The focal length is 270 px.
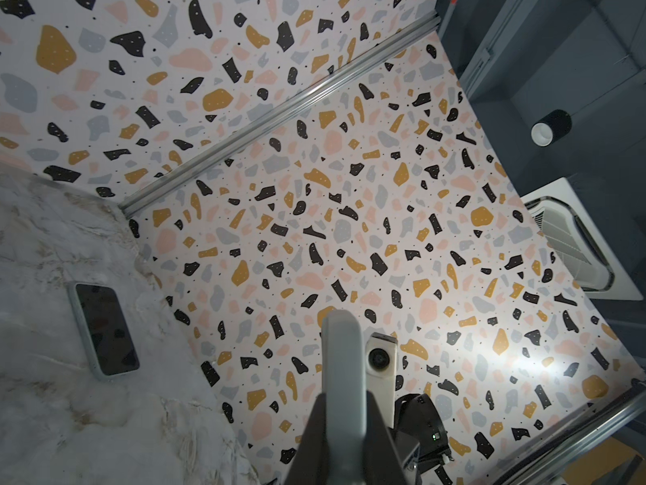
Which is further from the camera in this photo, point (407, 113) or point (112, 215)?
point (407, 113)

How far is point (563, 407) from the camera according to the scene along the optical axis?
0.64 meters

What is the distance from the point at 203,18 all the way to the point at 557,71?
9.724 feet

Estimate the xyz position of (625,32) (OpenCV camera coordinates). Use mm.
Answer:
(2040, -1320, 1760)

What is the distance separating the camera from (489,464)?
2.056 feet

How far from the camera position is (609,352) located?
0.65 meters

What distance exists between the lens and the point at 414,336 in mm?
694

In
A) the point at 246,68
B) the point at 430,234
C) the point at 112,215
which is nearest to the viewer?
the point at 246,68

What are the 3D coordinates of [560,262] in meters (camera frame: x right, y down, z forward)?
(0.667, 0.052, 0.712)

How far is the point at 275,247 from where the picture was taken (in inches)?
28.80

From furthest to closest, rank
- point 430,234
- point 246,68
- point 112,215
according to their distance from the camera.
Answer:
point 430,234
point 112,215
point 246,68

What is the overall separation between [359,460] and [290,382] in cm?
68.2

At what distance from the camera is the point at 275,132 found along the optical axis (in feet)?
2.48

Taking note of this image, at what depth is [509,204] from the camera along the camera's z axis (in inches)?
29.25

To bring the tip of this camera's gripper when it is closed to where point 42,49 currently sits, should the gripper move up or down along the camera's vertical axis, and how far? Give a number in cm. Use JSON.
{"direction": "up", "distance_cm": 29.2}

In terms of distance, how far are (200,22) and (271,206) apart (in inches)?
14.56

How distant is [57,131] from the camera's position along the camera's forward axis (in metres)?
0.49

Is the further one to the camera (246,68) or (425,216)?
(425,216)

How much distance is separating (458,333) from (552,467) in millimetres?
341

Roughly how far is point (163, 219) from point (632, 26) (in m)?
2.92

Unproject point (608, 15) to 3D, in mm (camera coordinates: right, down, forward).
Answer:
(1959, -1450, 1803)

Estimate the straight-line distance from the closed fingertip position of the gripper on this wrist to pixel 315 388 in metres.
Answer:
0.66

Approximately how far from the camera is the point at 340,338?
0.07m

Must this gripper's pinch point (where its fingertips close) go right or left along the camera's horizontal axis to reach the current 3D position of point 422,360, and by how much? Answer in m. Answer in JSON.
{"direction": "right", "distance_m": 0.255}

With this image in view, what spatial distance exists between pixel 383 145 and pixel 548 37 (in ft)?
8.47

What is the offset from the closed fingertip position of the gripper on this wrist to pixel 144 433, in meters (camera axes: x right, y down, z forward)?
(-0.275, 0.214, 0.327)
